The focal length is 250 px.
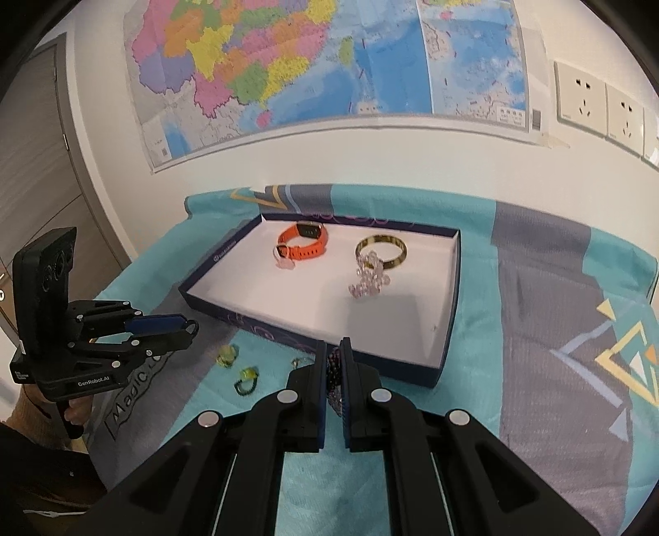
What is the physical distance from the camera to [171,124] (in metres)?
0.44

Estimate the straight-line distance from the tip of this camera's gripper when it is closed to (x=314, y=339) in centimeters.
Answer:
6.3

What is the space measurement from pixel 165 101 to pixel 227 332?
60.1 centimetres

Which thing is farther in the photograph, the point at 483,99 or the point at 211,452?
the point at 483,99

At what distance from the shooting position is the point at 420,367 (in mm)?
156

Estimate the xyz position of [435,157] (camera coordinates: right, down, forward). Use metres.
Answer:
(0.145, -0.177, 0.296)

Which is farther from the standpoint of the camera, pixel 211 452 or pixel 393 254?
pixel 393 254

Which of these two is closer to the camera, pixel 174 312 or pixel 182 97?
pixel 174 312

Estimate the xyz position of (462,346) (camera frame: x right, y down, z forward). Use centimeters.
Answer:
(11.3, 5.2, 19.2)

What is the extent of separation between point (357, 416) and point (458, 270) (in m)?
0.19

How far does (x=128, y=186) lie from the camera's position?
730mm

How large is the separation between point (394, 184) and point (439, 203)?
0.07 metres

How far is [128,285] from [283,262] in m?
0.34

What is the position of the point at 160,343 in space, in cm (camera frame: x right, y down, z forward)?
(-13.3, 4.6, 16.1)

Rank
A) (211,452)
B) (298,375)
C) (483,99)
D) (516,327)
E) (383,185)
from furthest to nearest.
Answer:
(383,185) → (483,99) → (516,327) → (298,375) → (211,452)

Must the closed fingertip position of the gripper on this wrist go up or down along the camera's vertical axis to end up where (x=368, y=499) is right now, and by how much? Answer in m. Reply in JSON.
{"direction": "down", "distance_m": 0.102}

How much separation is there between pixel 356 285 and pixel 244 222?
0.932 ft

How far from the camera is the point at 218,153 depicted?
451 mm

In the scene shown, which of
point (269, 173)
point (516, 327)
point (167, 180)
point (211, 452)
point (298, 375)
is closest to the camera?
point (211, 452)

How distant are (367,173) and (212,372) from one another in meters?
0.34

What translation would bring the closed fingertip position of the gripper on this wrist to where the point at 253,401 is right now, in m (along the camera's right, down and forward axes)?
(-0.065, 0.060, 0.058)

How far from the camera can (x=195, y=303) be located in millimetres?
266

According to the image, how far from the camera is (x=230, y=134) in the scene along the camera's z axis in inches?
16.11

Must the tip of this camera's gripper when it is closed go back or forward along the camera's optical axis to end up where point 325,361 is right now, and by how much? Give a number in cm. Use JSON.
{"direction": "back", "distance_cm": 3.0}

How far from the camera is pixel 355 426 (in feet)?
0.23

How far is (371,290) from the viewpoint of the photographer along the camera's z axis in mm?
255

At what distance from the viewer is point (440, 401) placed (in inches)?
6.37
